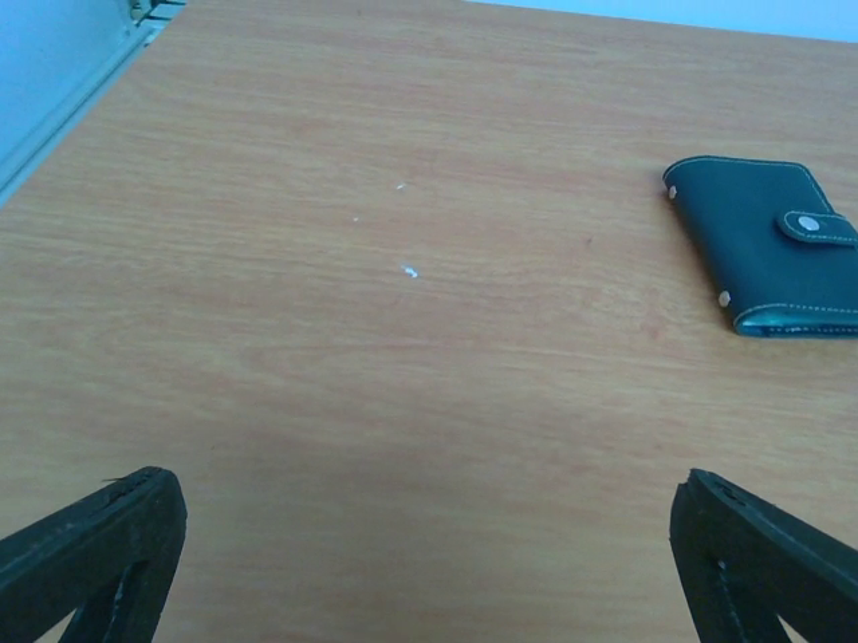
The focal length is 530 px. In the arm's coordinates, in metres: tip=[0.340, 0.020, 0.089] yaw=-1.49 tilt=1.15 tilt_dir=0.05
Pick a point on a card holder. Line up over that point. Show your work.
Card holder: at (779, 251)
Going straight down, the gripper lands at: (406, 603)
Offset right in the picture: about 0.164 m
Offset up in the picture: about 0.144 m
Picture right, in the arm's axes = (cos(yaw), sin(yaw)) = (cos(-1.49), sin(-1.49)) = (0.081, -0.997)
Picture up, in the arm's axes = (-sin(yaw), cos(yaw)) = (0.997, 0.081)
Move = offset right * picture right + offset up * picture up = 0.164 * (0.081, -0.997) + 0.144 * (0.997, 0.081) = (0.157, -0.152) m
Goal = tip + move = (0.340, 0.020) + (0.157, -0.152) = (0.497, -0.132) m
Length of the move = sqrt(0.157^2 + (-0.152)^2) = 0.219 m
Lined up already (within 0.02 m)? 0.219 >= 0.02, so no
